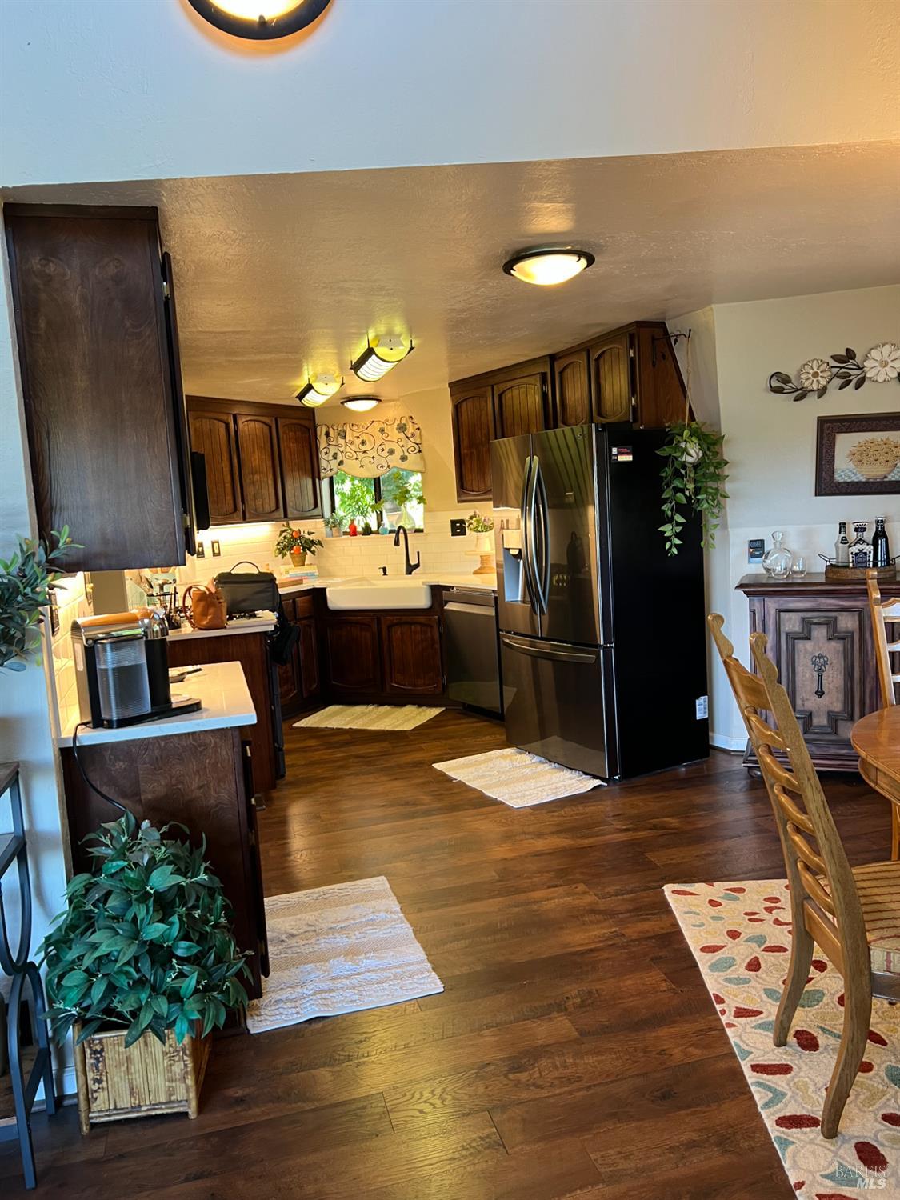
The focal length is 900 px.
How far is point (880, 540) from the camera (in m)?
4.488
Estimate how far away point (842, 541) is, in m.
4.451
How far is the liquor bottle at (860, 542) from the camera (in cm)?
455.1
